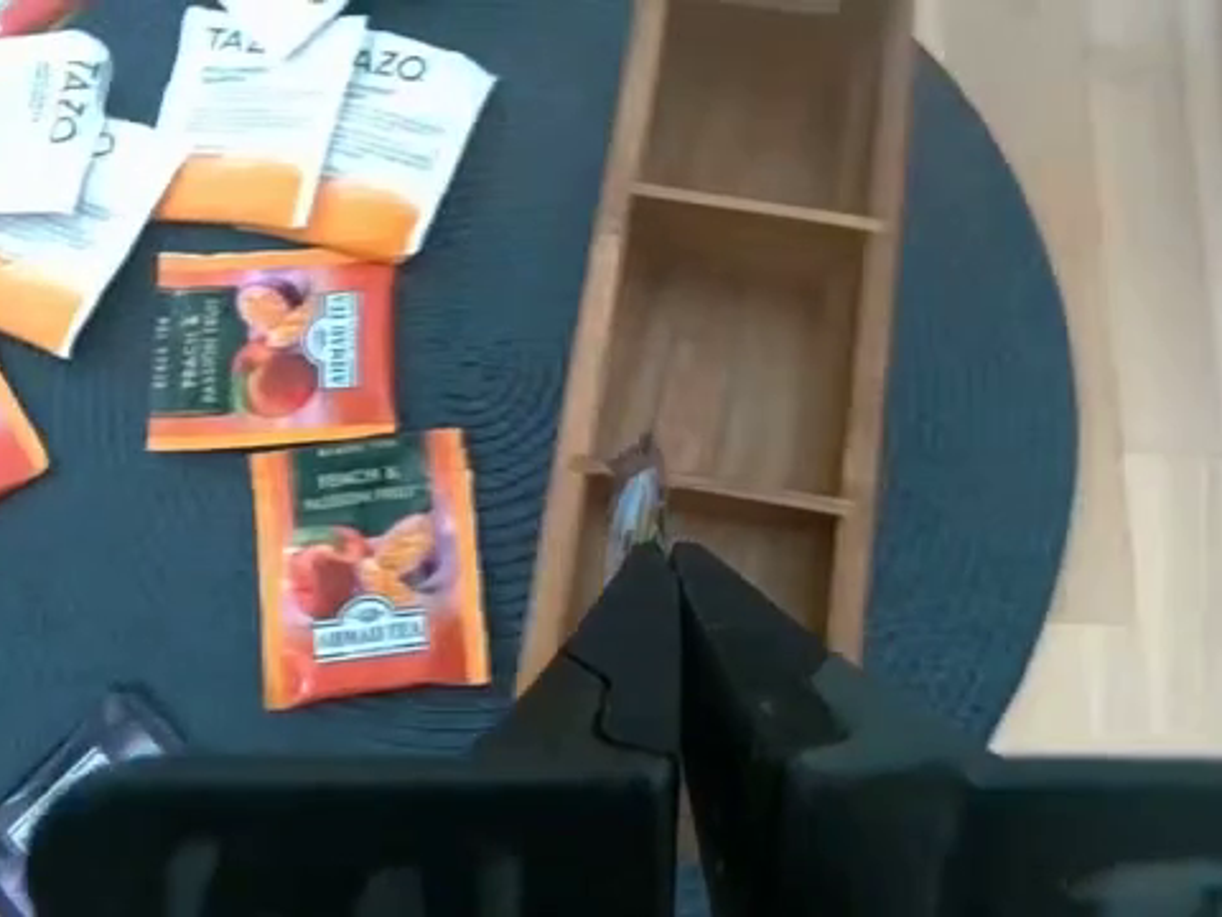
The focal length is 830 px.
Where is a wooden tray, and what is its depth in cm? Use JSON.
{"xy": [744, 253], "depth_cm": 24.7}
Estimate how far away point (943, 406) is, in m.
0.26
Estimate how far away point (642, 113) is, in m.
0.23
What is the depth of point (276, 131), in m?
0.28
